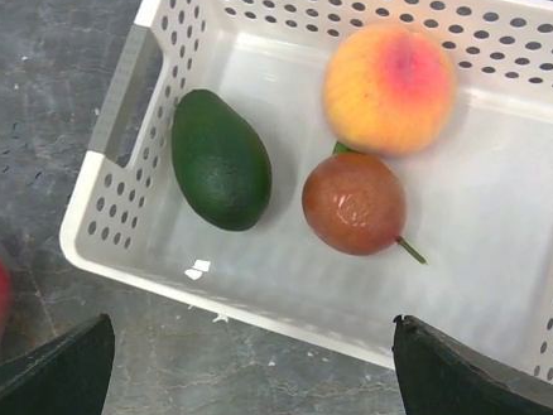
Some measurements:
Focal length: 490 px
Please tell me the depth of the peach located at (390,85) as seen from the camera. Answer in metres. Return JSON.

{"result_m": 0.274}

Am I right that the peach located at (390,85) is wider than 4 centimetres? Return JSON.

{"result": true}

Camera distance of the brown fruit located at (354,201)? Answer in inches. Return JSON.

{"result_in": 11.2}

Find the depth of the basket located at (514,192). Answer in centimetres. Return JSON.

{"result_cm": 32.5}

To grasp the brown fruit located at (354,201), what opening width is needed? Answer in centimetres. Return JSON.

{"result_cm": 6.0}

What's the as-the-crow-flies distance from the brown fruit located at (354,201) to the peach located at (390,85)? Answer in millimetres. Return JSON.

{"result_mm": 67}

